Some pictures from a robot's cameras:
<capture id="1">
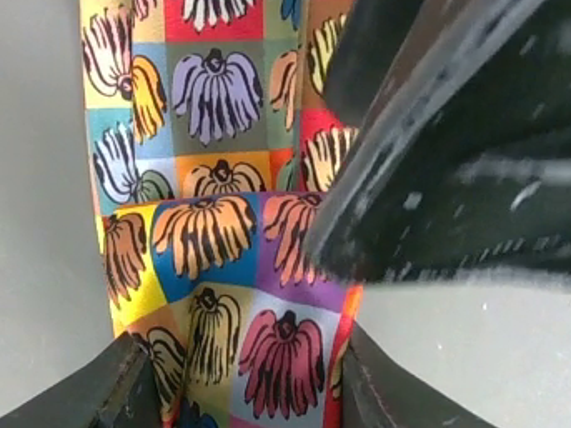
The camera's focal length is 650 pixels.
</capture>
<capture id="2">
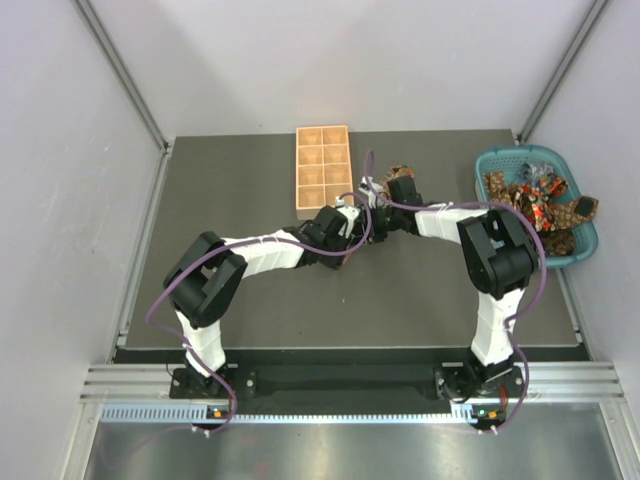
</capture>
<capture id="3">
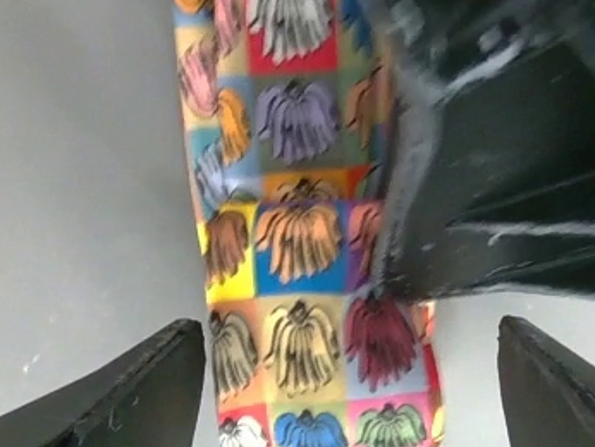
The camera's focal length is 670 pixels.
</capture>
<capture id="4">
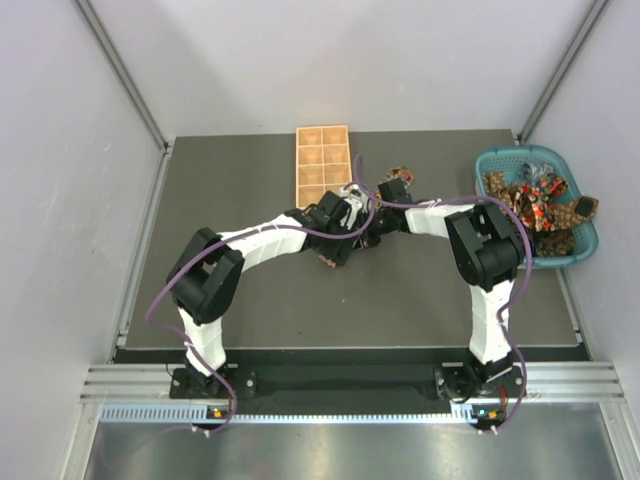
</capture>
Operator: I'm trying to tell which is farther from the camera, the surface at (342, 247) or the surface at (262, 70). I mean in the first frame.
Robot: The surface at (262, 70)
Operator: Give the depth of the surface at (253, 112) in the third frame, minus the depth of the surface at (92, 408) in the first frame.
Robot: 62 millimetres
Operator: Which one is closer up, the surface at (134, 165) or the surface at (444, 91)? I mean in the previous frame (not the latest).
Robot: The surface at (444, 91)
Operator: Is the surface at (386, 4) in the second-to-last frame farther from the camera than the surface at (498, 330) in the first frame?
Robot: No
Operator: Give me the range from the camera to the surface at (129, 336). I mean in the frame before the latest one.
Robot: 180 millimetres
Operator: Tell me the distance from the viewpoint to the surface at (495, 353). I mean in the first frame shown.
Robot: 160 millimetres
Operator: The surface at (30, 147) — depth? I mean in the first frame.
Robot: 140 millimetres
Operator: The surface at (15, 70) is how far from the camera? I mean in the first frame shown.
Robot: 137 millimetres
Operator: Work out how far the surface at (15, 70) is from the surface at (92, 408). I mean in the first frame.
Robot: 82 millimetres
